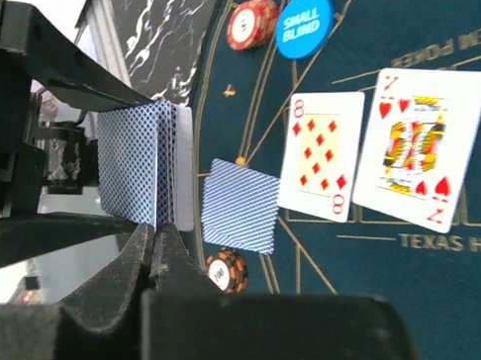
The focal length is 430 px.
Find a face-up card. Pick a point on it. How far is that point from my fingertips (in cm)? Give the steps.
Where the fingertips would meet: at (155, 232), depth ≈ 14.9 cm
Face-up card: at (426, 112), depth ≈ 24.5 cm
Forward = object depth − fingertip depth = 24.5 − 14.9 = 9.6 cm
Right of the fingertips ≈ 15.1 cm
Down from the fingertips ≈ -5.7 cm
Distance = √(forward² + right² + down²) = √(9.6² + 15.1² + (-5.7)²) = 18.8 cm
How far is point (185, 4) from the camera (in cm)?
47.2
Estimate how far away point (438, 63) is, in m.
0.240
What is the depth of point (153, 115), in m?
0.216
